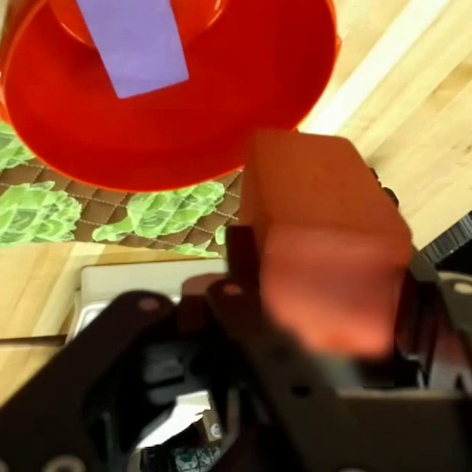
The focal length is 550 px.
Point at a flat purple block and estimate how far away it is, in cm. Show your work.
Pixel: (131, 21)
Opposite edges: (90, 36), (172, 11)
Size in pixels = √((172 − 90)² + (36 − 11)²) = 86 px
Actual size ≈ 3.7 cm
Depth = focal length × actual size ÷ size in pixels = 550 × 3.7 ÷ 86 = 23.7 cm
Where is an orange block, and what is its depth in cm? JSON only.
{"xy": [328, 222], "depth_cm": 14.4}
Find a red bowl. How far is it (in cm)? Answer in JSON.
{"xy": [253, 85], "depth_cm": 26.6}
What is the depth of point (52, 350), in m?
0.584
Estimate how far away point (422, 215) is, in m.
0.554
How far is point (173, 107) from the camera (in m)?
0.278
